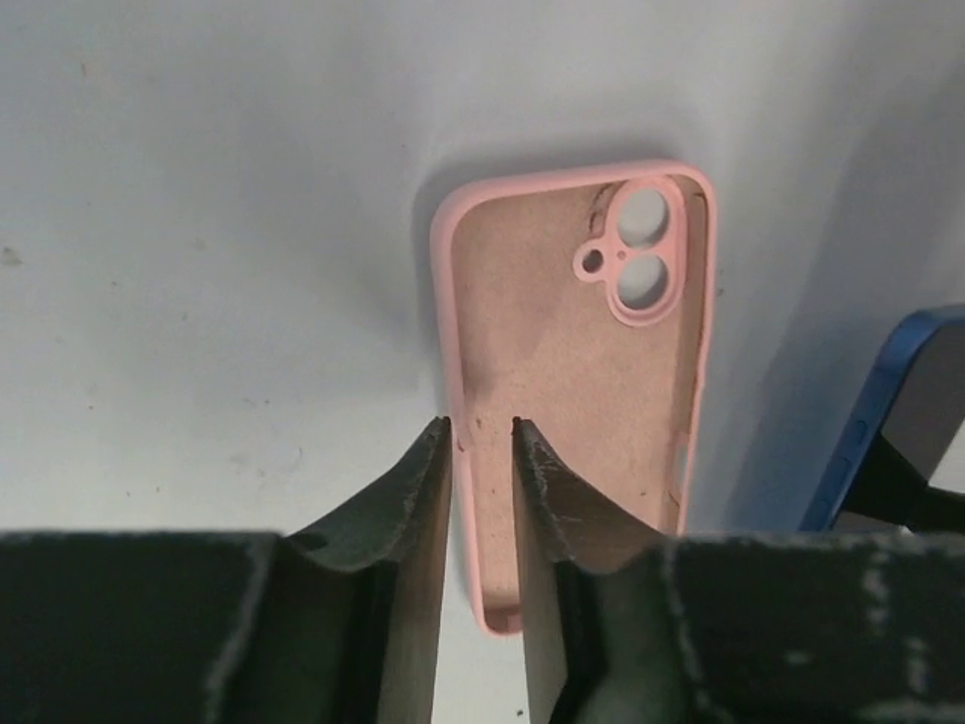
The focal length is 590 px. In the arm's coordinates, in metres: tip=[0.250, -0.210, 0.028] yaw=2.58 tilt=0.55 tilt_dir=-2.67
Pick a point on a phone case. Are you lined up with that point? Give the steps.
Phone case: at (545, 346)
Where the gripper would land: (462, 399)
Gap right in the picture ≈ 0.024 m
Gap up in the picture ≈ 0.012 m
Picture right, in the arm's axes = (cos(yaw), sin(yaw)) = (cos(2.58), sin(2.58)) = (-0.846, 0.533)
Picture up, in the arm's axes = (-sin(yaw), cos(yaw)) = (-0.533, -0.846)
Move = gap right · picture right + gap up · picture up = 0.024 · (-0.846, 0.533) + 0.012 · (-0.533, -0.846) = (-0.027, 0.003) m
Goal = tip + move = (0.250, -0.210) + (-0.027, 0.003) = (0.223, -0.207) m
Length of the move = √((-0.027)² + 0.003²) = 0.027 m
Lined up (within 0.02 m)? 0.027 ≥ 0.02, so no
